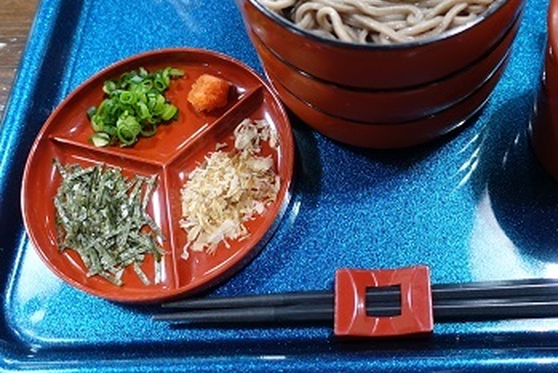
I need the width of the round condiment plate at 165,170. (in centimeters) 12.3 cm
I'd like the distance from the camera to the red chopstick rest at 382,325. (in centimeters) 41.0 cm
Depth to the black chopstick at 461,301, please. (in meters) 0.418 m
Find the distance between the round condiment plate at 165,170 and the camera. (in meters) 0.453 m
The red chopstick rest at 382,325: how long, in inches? 1.5 in
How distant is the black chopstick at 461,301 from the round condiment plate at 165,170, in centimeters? 14.0 cm
